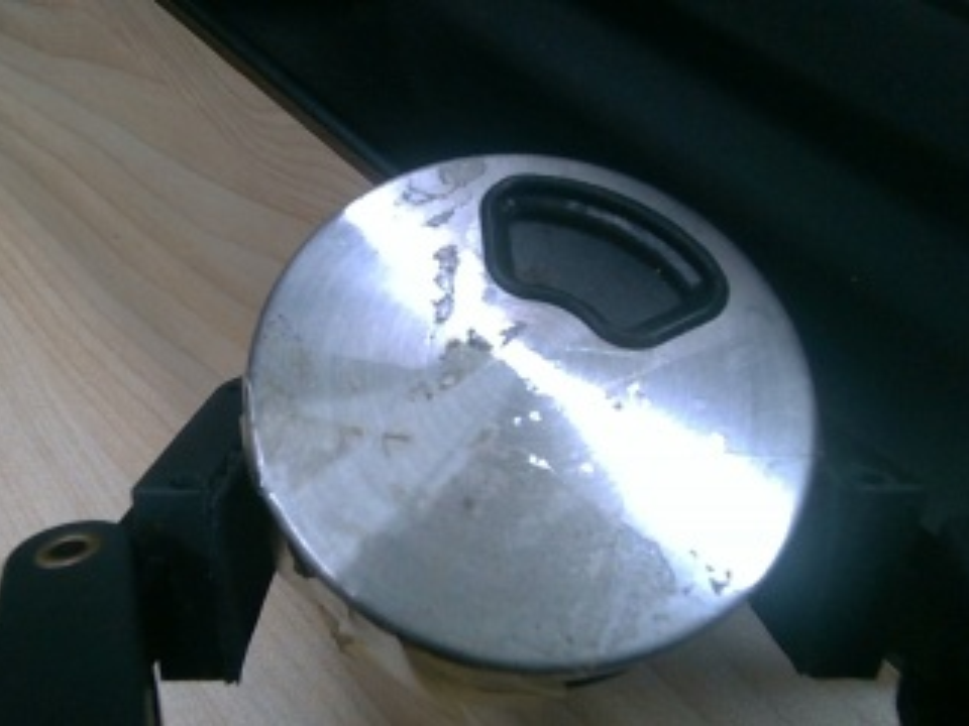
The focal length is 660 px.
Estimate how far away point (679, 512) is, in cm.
6.7
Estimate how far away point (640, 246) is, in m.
0.083
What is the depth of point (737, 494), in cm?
6.8
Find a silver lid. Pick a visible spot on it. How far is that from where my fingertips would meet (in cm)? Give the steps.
Where the fingertips would meet: at (478, 401), depth ≈ 11.2 cm
Silver lid: at (531, 479), depth ≈ 6.8 cm
Ahead = object depth − fingertip depth = 6.8 − 11.2 = -4.4 cm
Right of the fingertips ≈ 0.2 cm
Down from the fingertips ≈ 0.5 cm
Distance = √(ahead² + right² + down²) = √((-4.4)² + 0.2² + 0.5²) = 4.4 cm
